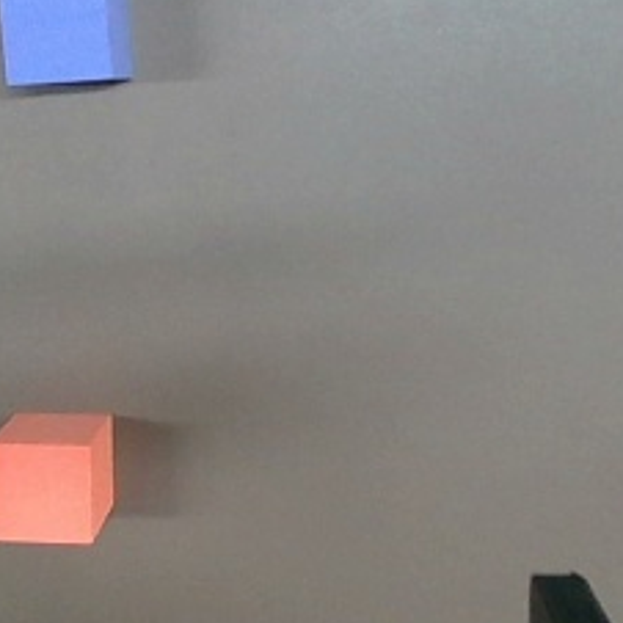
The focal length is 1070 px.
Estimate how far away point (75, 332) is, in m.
0.668
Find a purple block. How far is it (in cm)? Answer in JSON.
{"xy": [62, 28], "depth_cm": 58.2}
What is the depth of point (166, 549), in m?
0.684
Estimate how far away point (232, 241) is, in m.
0.655
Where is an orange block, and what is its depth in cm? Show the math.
Location: (50, 478)
Endpoints: (49, 414), (49, 544)
Span in the image = 544 - 414 = 130 px
Real span ≈ 7.7 cm
Distance from the camera = focal length * real span / span in the image = 1070 * 7.7 / 130 = 63.4 cm
